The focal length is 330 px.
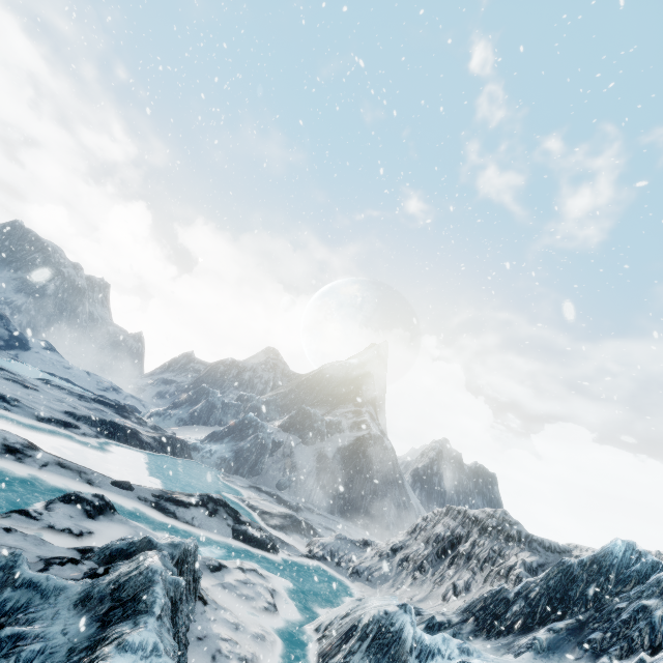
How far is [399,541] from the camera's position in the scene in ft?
53.2

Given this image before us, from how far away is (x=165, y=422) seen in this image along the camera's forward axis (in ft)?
135

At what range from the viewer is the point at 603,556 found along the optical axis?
10.1 m

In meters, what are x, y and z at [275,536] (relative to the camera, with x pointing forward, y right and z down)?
(14.65, -2.49, 9.04)

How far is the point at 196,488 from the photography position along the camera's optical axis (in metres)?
19.5

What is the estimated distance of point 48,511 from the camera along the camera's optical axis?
7.70 metres

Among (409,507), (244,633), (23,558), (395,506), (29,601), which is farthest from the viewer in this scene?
(409,507)

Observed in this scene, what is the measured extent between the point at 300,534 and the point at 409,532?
5.69 metres

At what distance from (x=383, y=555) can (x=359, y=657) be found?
978 centimetres

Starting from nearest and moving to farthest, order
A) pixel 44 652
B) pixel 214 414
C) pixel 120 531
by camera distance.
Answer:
pixel 44 652 < pixel 120 531 < pixel 214 414

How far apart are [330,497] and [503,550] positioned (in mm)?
23013

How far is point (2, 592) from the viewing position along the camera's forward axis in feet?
14.0

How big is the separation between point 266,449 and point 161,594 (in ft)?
106

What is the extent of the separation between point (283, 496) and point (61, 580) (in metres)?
24.4

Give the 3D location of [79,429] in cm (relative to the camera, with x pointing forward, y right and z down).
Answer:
(1842, -1402, 544)

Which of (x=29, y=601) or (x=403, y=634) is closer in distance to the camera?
(x=29, y=601)

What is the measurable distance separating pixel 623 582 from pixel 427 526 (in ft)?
27.5

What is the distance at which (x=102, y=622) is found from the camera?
424cm

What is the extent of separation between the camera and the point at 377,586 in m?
13.7

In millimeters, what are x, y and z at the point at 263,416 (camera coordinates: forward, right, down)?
(52625, -10772, 13567)

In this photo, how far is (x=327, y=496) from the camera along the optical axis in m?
34.2

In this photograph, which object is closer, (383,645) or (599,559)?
(383,645)

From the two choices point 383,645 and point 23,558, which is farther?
point 383,645
